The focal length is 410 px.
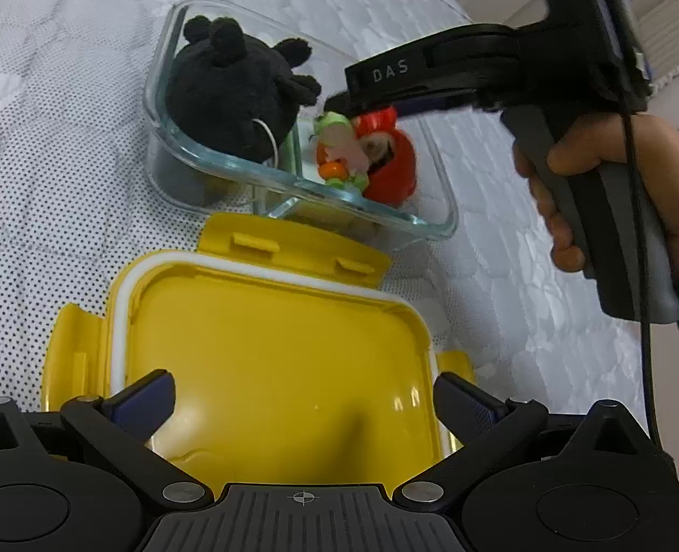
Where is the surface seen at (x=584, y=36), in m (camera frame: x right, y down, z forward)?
(0.095, -0.089, 0.113)

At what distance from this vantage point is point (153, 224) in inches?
6.98

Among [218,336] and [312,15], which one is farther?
[312,15]

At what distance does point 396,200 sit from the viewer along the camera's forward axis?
24.2 centimetres

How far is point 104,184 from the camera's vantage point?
0.165 m

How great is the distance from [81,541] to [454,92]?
0.203m

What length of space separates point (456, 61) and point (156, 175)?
14.4 cm

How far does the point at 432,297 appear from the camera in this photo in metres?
0.284

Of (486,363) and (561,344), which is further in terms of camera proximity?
(561,344)

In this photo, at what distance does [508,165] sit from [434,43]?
17.18 inches

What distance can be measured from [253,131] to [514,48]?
11.8cm

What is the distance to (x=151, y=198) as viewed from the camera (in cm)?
18.3

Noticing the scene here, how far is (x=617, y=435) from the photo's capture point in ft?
0.244

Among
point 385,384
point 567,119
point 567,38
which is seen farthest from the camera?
point 385,384

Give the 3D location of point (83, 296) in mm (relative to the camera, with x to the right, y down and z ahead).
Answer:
(-104, 9, 142)

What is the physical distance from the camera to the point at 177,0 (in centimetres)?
25.5

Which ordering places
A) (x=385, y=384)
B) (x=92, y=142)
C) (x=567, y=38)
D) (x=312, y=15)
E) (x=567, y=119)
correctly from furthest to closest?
(x=312, y=15)
(x=385, y=384)
(x=92, y=142)
(x=567, y=119)
(x=567, y=38)

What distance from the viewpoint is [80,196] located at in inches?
6.08

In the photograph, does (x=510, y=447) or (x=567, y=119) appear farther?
(x=567, y=119)

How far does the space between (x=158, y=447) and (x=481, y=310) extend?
0.265 metres

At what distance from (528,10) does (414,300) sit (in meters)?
1.582

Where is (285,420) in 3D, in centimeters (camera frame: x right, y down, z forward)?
(-2.4, 6.6, 17.6)

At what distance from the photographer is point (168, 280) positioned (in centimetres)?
16.8
